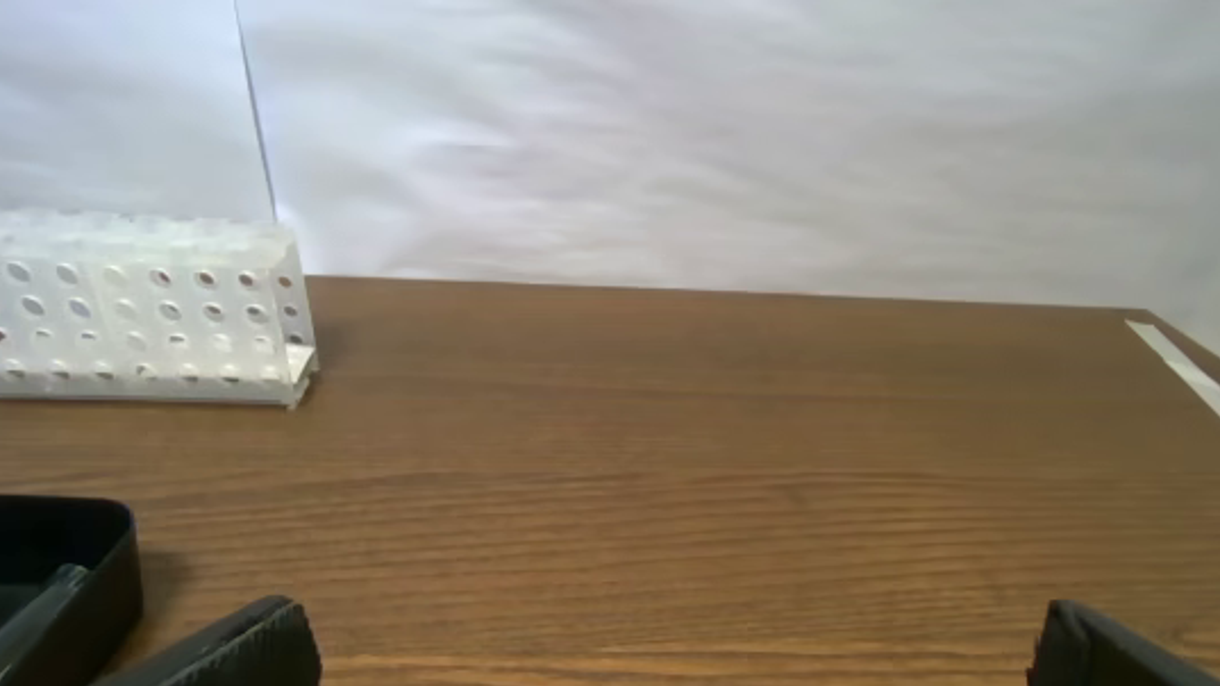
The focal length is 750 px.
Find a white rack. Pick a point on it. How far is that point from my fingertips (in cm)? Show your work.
Where the fingertips would meet: pixel (673, 644), depth ~ 9.9 cm
White rack: pixel (112, 307), depth ~ 40.4 cm
Ahead = object depth - fingertip depth = 40.4 - 9.9 = 30.5 cm
Right of the fingertips ~ -30.6 cm
Down from the fingertips ~ -9.0 cm
Distance = sqrt(ahead**2 + right**2 + down**2) = sqrt(30.5**2 + (-30.6)**2 + (-9.0)**2) = 44.1 cm
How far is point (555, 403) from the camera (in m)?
0.47
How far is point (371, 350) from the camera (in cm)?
50.3
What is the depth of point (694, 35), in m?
0.53
